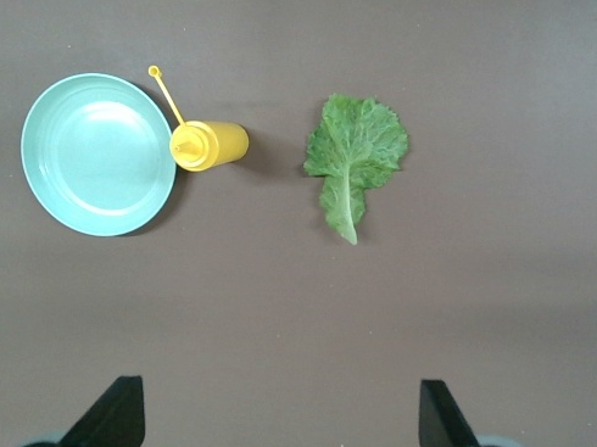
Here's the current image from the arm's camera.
**how far is the spot at pixel column 341, row 33 from the spot at pixel column 593, row 96 in real life
A. 19 centimeters B. 30 centimeters C. 47 centimeters**
B

**how far is the spot at pixel column 485, row 196 from the spot at pixel column 420, row 334 in real life
A. 7 centimeters B. 4 centimeters C. 19 centimeters D. 12 centimeters**
C

**how far is the spot at pixel column 243, row 134 from the spot at pixel column 73, row 166 in real life
A. 11 centimeters B. 23 centimeters C. 48 centimeters D. 101 centimeters**
B

**Find the depth of the spot at pixel column 485, row 196.
A. 31 centimeters B. 56 centimeters**
B

